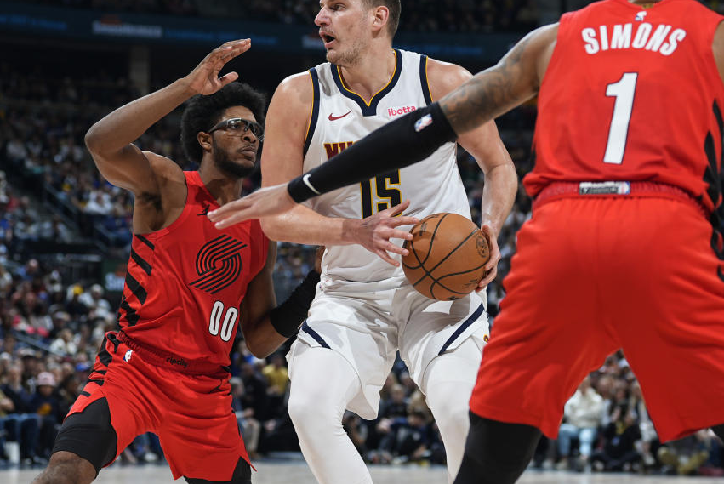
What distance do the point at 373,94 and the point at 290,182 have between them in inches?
52.4

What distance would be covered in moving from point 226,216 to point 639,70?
1.42m

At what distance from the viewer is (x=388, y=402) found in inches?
664

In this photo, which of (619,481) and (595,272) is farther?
(619,481)

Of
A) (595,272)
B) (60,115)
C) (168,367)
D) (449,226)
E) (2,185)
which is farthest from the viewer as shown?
(60,115)

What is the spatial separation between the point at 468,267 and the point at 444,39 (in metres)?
26.5

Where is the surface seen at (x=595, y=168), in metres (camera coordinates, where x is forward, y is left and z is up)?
(2.68, -0.65, 0.20)

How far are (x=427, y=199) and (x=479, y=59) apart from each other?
26.4 meters

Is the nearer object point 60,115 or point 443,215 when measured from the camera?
point 443,215

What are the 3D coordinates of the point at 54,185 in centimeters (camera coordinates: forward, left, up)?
(2306, 722, 134)

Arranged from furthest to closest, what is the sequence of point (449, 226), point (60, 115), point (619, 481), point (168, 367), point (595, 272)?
point (60, 115)
point (619, 481)
point (168, 367)
point (449, 226)
point (595, 272)

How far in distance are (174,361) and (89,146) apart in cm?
105

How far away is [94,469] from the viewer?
13.4 feet

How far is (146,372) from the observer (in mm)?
4475

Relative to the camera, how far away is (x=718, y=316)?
254 centimetres

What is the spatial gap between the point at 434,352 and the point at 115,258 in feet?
54.4

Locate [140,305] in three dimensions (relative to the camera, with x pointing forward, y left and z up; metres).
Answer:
(4.57, 1.03, -0.30)

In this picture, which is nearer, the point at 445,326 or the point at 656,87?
the point at 656,87

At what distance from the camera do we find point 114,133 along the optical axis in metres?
4.33

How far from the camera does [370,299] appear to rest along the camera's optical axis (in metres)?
4.26

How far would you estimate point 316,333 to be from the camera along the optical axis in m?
4.13

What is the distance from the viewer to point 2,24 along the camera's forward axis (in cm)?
2578

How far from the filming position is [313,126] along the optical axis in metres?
4.30
